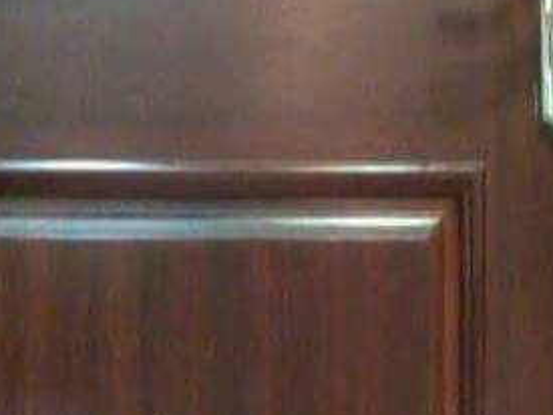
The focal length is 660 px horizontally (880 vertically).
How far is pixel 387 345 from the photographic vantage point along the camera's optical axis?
0.545 m

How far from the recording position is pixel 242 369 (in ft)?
1.778

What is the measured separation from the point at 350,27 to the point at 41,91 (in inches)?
10.20

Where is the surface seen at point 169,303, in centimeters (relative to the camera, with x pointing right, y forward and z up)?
(-8.7, 54.2, -5.9)

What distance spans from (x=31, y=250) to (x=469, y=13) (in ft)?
1.294

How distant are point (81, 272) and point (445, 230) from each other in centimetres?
30.3

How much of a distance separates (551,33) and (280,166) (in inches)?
9.46

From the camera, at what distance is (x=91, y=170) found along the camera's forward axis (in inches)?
21.35

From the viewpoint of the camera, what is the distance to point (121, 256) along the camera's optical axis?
1.781ft

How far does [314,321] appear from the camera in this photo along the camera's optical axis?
54.5cm

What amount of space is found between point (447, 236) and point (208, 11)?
245mm

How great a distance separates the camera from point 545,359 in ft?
1.784

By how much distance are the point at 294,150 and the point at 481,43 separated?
6.80 inches

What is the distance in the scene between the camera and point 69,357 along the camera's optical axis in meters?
0.539

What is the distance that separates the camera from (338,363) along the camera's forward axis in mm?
544

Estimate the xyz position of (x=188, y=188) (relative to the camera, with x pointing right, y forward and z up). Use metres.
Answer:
(-0.072, 0.544, 0.012)

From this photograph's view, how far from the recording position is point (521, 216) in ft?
1.799

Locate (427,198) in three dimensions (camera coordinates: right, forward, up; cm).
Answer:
(12.7, 54.9, 0.5)
